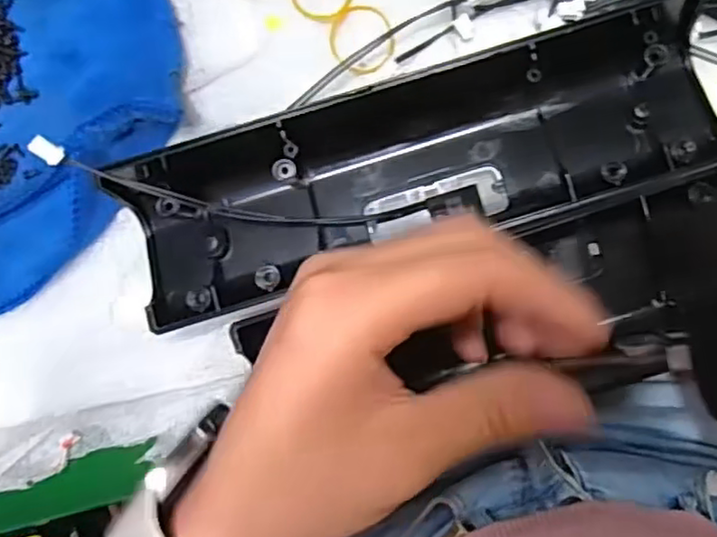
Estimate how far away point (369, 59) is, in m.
0.28
